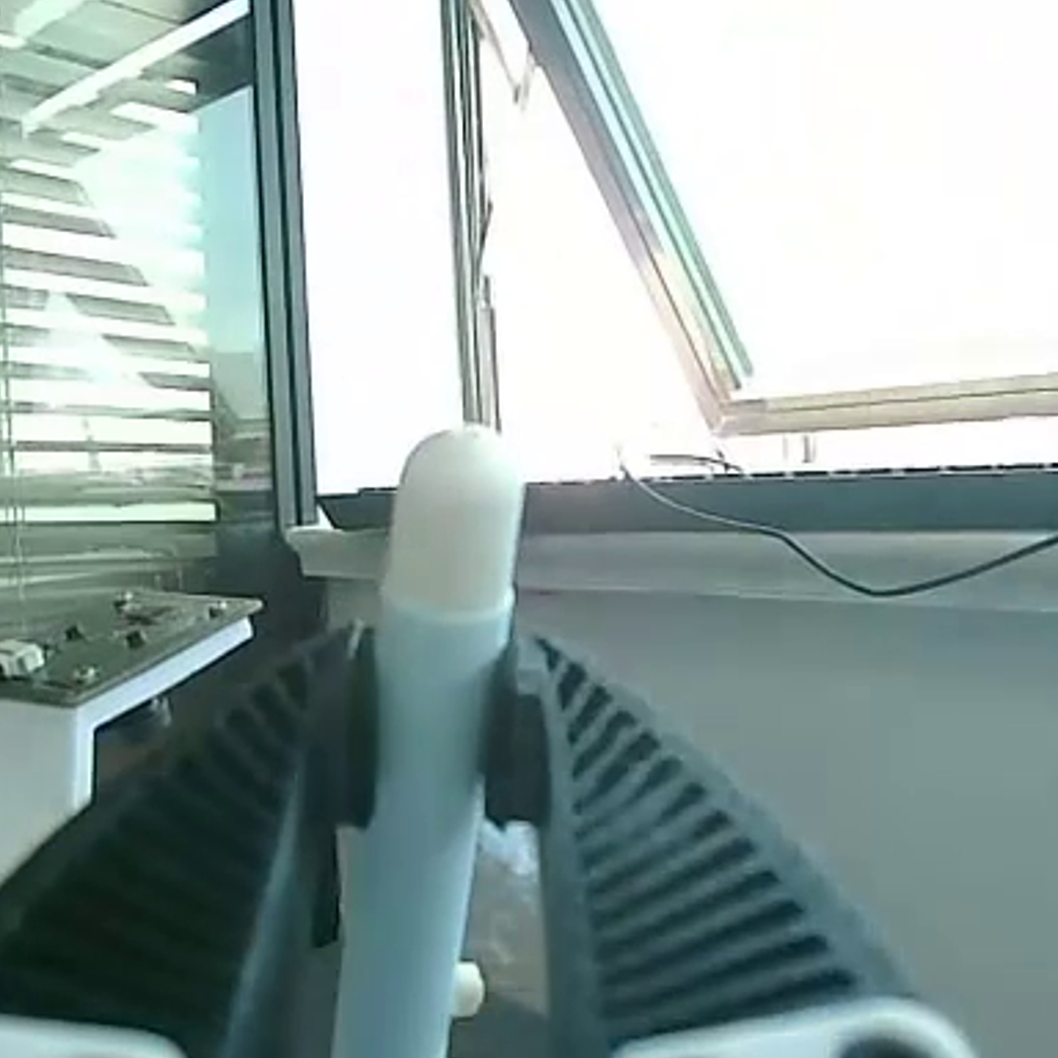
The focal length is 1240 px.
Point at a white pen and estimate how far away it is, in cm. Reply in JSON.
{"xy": [433, 668], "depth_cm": 12.0}
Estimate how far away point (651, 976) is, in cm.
8.2
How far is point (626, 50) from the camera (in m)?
1.01
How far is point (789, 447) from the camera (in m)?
1.04
